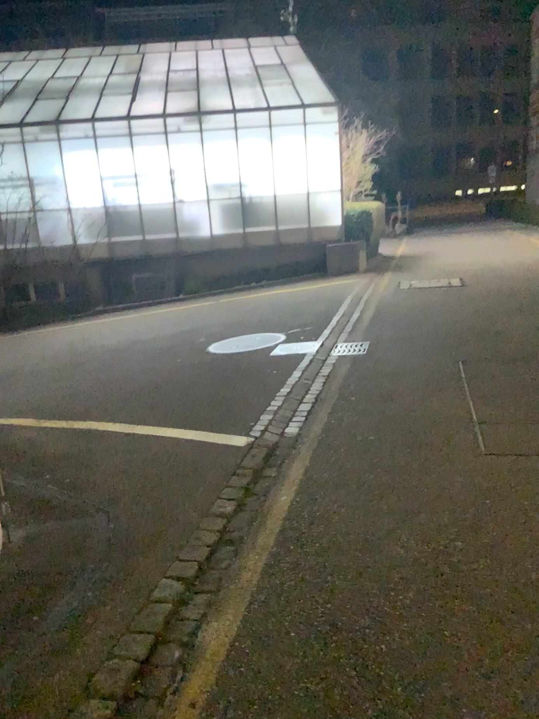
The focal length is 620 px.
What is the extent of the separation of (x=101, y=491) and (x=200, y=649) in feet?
5.08

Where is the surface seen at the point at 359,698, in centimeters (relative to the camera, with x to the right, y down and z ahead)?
(28, 108, 198)

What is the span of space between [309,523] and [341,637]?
2.86 feet

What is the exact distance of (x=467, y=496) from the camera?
10.5 ft

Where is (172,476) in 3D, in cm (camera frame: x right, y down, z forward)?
(-59, 71, 378)

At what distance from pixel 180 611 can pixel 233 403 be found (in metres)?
2.53

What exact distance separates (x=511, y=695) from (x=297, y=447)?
230 cm

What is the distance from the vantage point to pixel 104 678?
2.16 metres

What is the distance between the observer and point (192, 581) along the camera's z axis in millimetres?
2701

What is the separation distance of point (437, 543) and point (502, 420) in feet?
5.36

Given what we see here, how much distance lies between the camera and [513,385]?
4.80 meters

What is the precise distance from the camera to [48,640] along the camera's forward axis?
2.36 metres

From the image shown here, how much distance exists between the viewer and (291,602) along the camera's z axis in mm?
2493

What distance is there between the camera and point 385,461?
3.72 metres

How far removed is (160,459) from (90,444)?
647 mm

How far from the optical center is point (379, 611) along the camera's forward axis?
2382 mm

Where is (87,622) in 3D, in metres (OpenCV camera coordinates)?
(-0.72, 1.03, 2.46)

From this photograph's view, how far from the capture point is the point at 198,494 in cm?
354
